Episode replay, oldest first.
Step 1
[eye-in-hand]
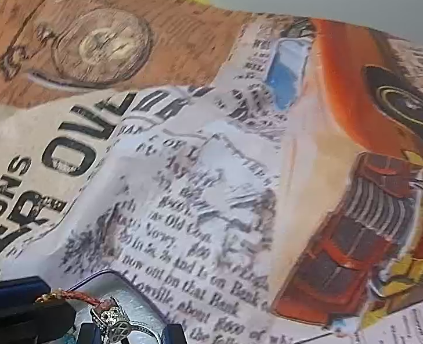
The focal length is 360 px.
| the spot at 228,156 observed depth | 24.4 cm. |
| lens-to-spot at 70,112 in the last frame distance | 25.9 cm. |
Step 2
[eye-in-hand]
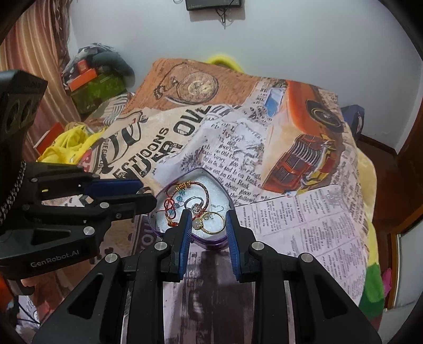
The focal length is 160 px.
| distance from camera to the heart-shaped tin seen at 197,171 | 21.2 cm. |
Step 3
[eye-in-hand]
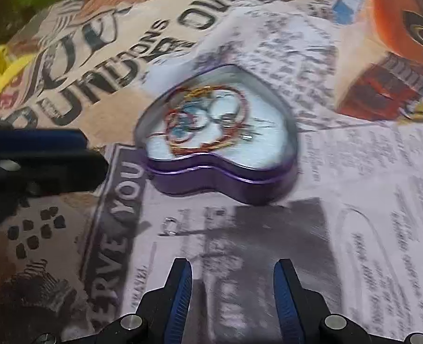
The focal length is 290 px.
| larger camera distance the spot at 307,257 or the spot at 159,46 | The spot at 159,46. |
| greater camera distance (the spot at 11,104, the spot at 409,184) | The spot at 11,104. |
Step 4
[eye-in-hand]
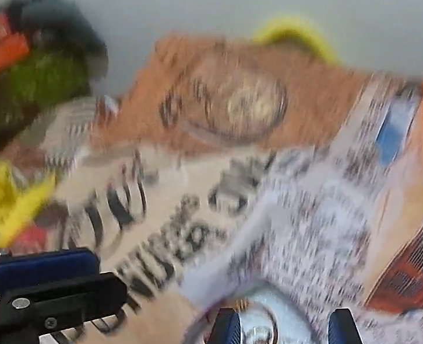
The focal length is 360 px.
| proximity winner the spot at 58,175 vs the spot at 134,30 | The spot at 58,175. |
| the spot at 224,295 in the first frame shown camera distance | 18.9 cm. |
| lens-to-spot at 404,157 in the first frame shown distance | 35.9 cm. |
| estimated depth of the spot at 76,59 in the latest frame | 165.9 cm. |
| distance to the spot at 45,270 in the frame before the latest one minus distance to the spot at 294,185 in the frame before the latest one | -4.8 cm. |
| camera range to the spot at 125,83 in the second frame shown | 139.8 cm. |
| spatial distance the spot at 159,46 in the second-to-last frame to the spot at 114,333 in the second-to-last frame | 26.5 cm. |
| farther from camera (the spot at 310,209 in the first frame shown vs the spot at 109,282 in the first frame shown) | The spot at 310,209 in the first frame shown. |
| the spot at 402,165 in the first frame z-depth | 33.2 cm. |
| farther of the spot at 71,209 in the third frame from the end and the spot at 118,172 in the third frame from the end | The spot at 118,172 in the third frame from the end. |
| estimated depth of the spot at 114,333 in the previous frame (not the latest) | 6.9 cm. |
